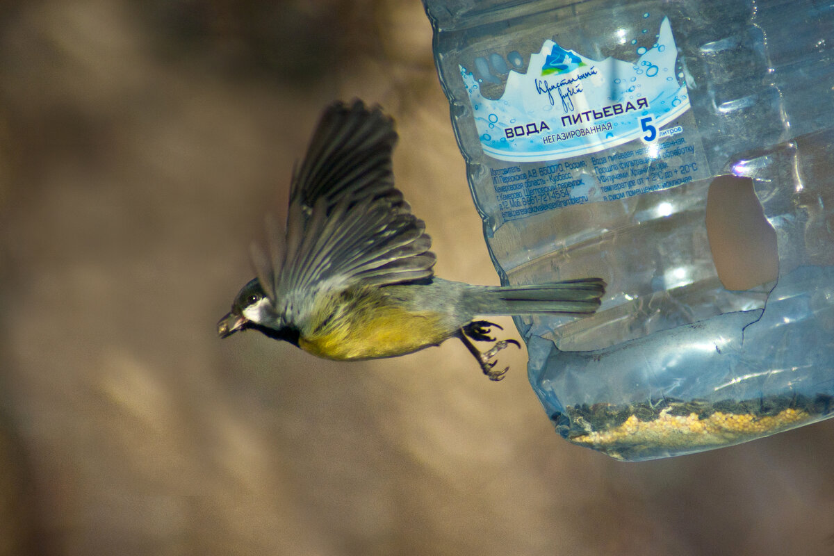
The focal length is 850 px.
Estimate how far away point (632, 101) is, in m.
0.33
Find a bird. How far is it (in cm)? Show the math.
Location: (370, 263)
Edges: (267, 216), (591, 313)
Size in the image = sqrt((591 - 267)**2 + (313 - 216)**2) = 338 px
Actual size ~ 12.1 cm
Depth = focal length * actual size / size in the image = 850 * 12.1 / 338 = 30.4 cm
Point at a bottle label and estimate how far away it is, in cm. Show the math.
Location: (588, 128)
Edges: (481, 144), (689, 112)
Size in the image = sqrt((689 - 481)**2 + (144 - 112)**2) = 210 px
Actual size ~ 8.5 cm
Depth = focal length * actual size / size in the image = 850 * 8.5 / 210 = 34.4 cm
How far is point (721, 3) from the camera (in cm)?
41.3
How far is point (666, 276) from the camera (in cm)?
45.1
